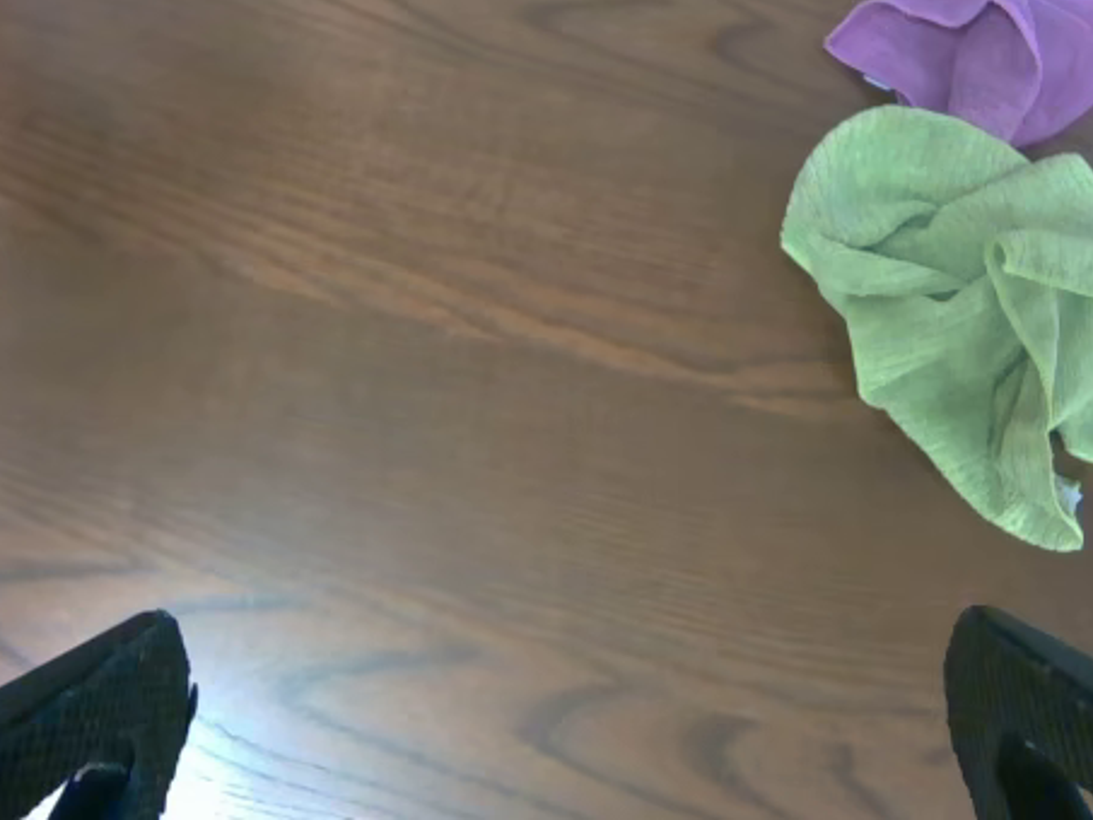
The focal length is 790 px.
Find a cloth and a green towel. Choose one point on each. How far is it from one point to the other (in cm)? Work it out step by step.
Cloth: pixel (988, 44), depth ≈ 51.8 cm
Green towel: pixel (1031, 334), depth ≈ 43.2 cm
Offset in the image plane ≈ 20.0 cm
Depth offset = 51.8 − 43.2 = 8.6 cm
Distance = √(offset in the image plane² + depth offset²) = √(20.0² + 8.6²) = 21.8 cm
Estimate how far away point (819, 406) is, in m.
0.49
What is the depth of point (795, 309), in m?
0.51
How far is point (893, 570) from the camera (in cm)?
46.6
